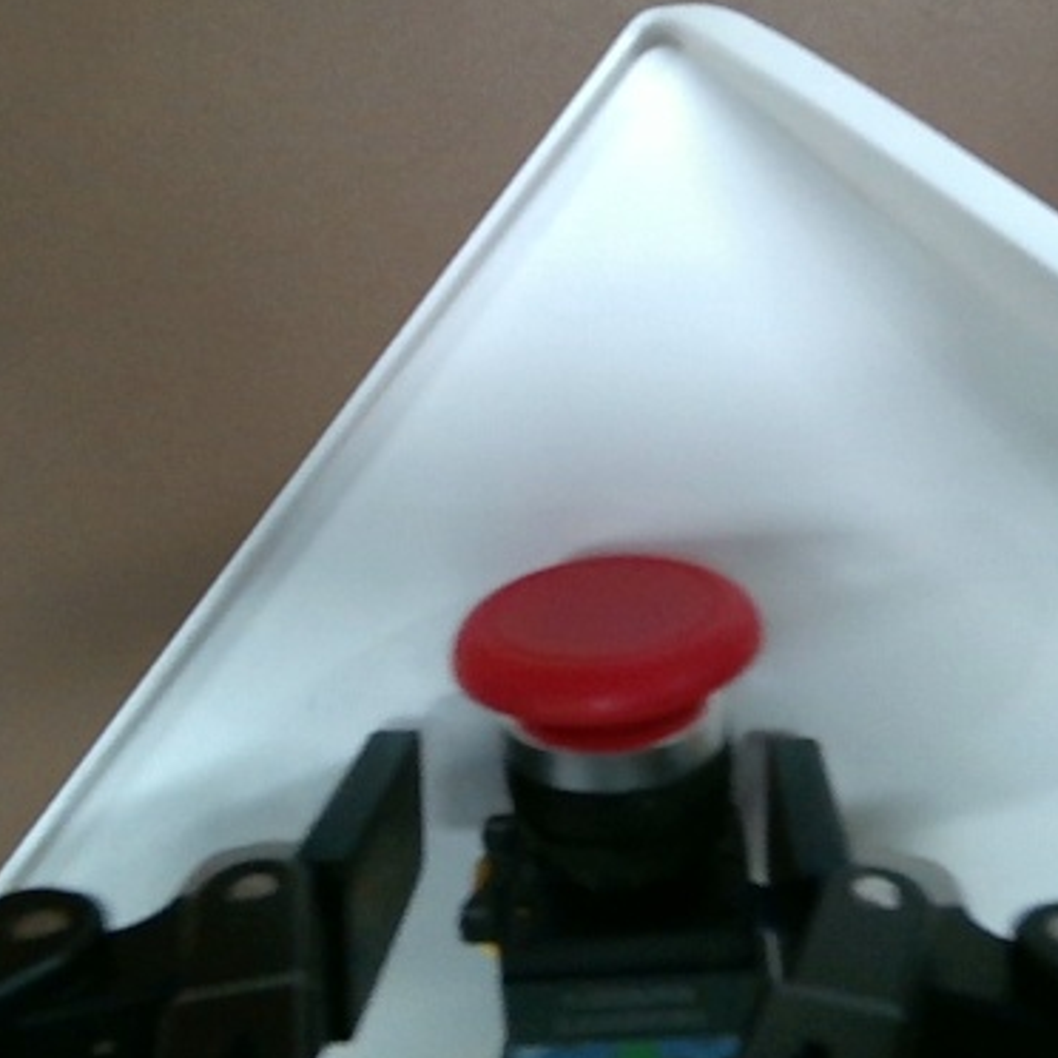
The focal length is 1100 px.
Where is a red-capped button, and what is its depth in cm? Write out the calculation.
Pixel: (610, 649)
Edge pixels: (456, 654), (752, 654)
Apparent span = 752 - 456 = 296 px
True span: about 3.9 cm
Distance = focal length * true span / apparent span = 1100 * 3.9 / 296 = 14.5 cm
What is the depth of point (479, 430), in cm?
15.9
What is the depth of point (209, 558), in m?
0.305
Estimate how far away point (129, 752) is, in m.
0.170
